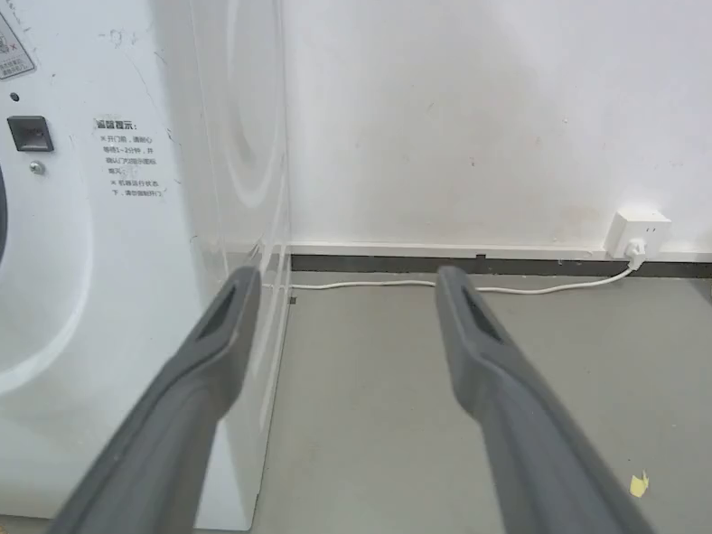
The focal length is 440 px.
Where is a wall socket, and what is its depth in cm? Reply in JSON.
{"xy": [641, 223], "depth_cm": 83.4}
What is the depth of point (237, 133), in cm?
38.2
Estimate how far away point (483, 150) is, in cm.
78.8
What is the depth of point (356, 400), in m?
0.678
